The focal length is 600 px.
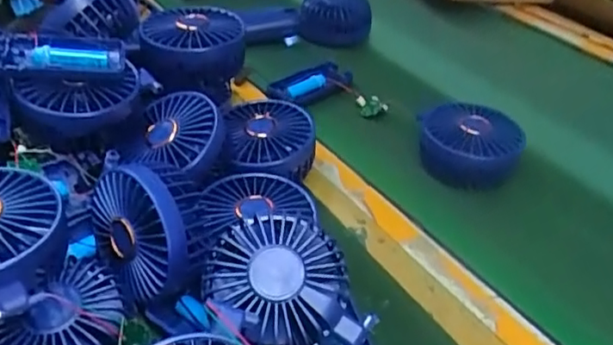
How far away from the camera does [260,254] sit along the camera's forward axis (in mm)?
337

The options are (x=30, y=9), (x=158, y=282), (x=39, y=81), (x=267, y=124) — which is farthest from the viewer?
(x=30, y=9)

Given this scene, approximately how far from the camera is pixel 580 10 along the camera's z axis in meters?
0.866

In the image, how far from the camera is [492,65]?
0.791 meters

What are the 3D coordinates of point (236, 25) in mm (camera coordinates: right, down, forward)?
(-61, -127, 517)

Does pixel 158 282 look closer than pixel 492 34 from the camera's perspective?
Yes

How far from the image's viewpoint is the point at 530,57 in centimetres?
77.4

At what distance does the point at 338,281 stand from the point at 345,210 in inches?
5.11

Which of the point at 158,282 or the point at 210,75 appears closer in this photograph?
the point at 158,282

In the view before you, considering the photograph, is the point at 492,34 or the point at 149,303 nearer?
the point at 149,303

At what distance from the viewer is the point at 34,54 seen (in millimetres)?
426

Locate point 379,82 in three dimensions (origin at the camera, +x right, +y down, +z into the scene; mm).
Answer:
(97, -120, 798)

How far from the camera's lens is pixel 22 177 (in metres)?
0.359

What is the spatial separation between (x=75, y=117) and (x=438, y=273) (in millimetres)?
279

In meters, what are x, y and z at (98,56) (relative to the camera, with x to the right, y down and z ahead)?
(-0.149, -0.083, 0.428)

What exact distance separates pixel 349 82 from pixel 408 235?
0.735 ft

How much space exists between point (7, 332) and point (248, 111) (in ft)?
0.851

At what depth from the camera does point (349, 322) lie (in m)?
0.345

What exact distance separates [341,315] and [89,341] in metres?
0.143

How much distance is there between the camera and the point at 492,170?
49.7 cm

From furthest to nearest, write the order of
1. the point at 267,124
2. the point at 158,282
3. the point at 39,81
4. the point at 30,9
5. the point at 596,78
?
1. the point at 596,78
2. the point at 30,9
3. the point at 267,124
4. the point at 39,81
5. the point at 158,282

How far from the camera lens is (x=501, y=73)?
0.788m

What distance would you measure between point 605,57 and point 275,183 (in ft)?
1.685
